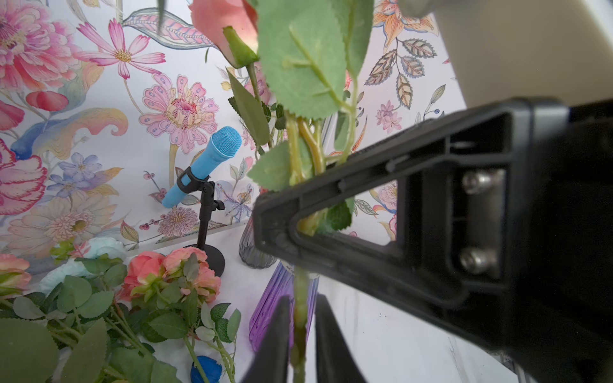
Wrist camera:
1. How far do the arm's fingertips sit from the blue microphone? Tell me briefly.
The blue microphone lies roughly 31.9 cm from the fingertips.
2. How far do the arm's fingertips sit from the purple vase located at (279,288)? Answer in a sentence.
The purple vase located at (279,288) lies roughly 25.4 cm from the fingertips.
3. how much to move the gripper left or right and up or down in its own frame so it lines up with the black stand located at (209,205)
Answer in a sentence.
Move the gripper 18.3 cm to the left and 13.2 cm down.
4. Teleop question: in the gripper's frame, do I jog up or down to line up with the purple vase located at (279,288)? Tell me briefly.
Move the gripper down.
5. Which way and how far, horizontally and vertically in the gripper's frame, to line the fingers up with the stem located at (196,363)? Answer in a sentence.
It's 14.3 cm to the left and 24.0 cm down in the gripper's frame.
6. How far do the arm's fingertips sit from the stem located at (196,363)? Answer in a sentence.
The stem located at (196,363) lies roughly 29.5 cm from the fingertips.
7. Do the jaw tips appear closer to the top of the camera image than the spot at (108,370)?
Yes.
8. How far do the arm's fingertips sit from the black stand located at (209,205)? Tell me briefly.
The black stand lies roughly 37.3 cm from the fingertips.
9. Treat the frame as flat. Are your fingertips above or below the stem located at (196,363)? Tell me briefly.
The fingertips appear above the stem located at (196,363) in the frame.
